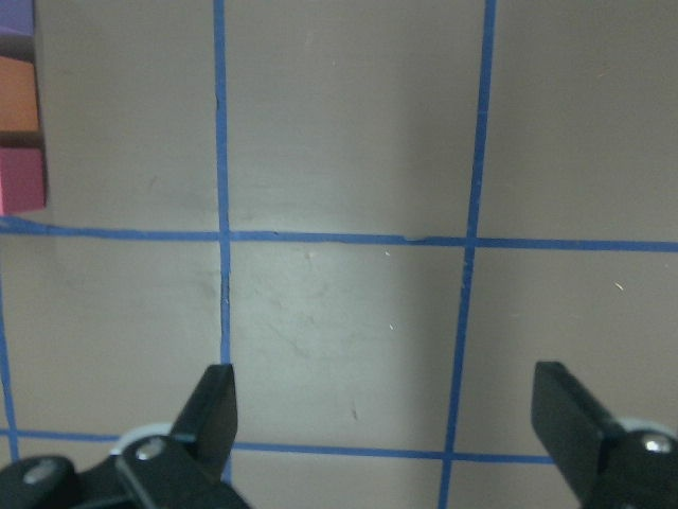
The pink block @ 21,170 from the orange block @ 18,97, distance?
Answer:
The distance is about 6.4 cm.
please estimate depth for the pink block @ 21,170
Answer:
Close to 44.4 cm.
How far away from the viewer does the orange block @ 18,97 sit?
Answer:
It's roughly 43.9 cm from the lens.
